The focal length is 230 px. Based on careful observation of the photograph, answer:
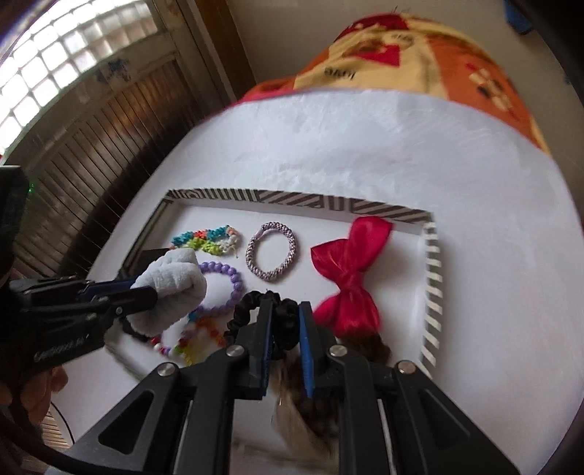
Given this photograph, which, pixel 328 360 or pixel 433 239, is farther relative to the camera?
pixel 433 239

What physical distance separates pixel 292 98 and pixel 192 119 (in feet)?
1.229

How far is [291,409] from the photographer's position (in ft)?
0.411

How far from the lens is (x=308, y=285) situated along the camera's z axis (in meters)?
0.202

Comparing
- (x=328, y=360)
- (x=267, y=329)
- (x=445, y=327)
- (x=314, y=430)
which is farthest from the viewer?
(x=445, y=327)

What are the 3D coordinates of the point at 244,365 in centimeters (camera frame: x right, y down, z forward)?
(-1.4, 4.3, 7.5)

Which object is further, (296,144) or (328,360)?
(296,144)

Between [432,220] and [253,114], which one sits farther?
[253,114]

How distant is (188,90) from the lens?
470mm

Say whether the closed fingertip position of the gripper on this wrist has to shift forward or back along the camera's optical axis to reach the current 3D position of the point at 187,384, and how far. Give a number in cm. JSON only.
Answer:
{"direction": "back", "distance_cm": 6.6}

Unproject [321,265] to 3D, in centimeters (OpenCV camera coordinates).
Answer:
(3.5, 1.4, 20.0)

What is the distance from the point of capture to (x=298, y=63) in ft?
1.659

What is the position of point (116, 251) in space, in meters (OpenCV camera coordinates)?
(-0.279, 0.004, 0.301)

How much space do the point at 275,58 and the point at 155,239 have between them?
0.654 m

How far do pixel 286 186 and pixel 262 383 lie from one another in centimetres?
24.6

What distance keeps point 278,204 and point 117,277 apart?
0.219 metres

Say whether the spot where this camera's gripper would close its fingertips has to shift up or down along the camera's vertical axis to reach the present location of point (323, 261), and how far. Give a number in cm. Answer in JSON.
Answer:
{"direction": "up", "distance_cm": 2.6}

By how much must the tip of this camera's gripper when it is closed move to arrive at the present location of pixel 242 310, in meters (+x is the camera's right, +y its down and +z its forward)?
(-0.026, 0.002, 0.008)

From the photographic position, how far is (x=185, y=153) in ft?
1.271

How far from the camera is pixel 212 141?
36.2cm

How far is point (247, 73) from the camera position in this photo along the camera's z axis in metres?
0.571

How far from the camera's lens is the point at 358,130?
0.257 m

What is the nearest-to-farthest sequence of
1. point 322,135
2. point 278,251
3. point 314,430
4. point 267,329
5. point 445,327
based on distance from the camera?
point 267,329 < point 314,430 < point 445,327 < point 278,251 < point 322,135

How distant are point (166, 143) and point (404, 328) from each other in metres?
0.627

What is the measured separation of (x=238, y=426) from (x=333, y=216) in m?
0.223

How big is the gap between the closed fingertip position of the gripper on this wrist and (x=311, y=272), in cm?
8.5

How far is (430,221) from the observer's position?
0.551 feet
